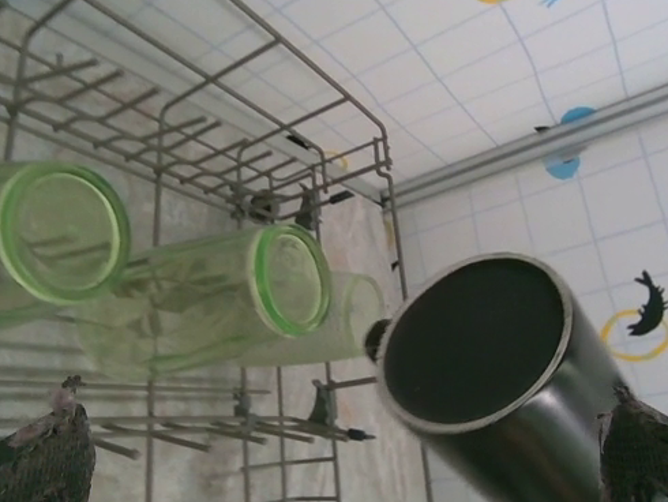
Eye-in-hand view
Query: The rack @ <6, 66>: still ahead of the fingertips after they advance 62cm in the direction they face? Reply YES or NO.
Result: NO.
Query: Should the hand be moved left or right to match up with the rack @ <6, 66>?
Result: Left.
